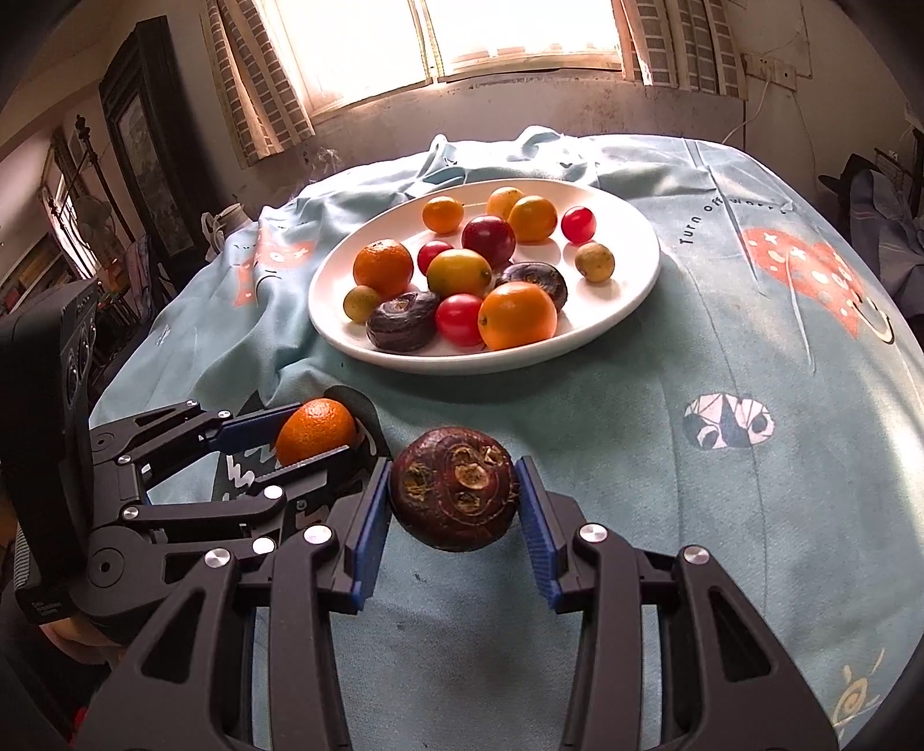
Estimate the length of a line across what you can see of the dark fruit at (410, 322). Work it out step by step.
True span ≈ 4.0 cm
Endpoints: (367, 322), (435, 322)
Span in the image = 435 − 367 = 68 px
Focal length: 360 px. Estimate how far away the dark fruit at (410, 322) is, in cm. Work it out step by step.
Distance from the camera = focal length × true span ÷ span in the image = 360 × 4.0 ÷ 68 = 21.2 cm
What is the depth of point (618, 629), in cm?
4.7
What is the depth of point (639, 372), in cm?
16.6
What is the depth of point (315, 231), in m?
0.373
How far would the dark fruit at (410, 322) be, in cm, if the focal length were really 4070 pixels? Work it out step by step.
Distance from the camera = focal length × true span ÷ span in the image = 4070 × 4.0 ÷ 68 = 239.4 cm
